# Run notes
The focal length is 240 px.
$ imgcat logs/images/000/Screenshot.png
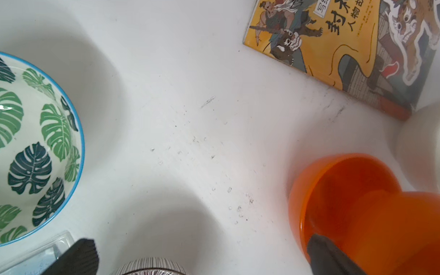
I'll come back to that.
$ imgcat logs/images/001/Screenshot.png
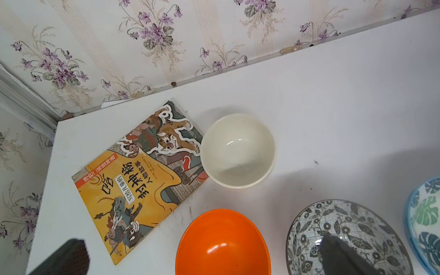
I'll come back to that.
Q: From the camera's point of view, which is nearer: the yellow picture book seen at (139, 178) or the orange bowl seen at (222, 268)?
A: The orange bowl.
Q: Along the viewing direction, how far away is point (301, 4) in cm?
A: About 46.6 cm.
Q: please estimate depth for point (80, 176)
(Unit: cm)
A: About 44.3 cm.
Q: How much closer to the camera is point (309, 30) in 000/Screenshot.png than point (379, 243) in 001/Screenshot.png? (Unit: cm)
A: 4.0 cm.
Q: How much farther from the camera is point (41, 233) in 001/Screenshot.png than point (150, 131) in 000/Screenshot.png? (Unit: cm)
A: 20.8 cm.
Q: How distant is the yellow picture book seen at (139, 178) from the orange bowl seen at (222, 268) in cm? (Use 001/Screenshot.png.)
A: About 19.8 cm.
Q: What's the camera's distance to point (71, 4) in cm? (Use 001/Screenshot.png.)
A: About 38.7 cm.
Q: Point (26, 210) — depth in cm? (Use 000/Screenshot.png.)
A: About 17.6 cm.
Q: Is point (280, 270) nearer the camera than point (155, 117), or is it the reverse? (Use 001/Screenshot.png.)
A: Point (280, 270).
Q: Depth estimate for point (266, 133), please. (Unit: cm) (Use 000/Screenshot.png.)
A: About 26.5 cm.
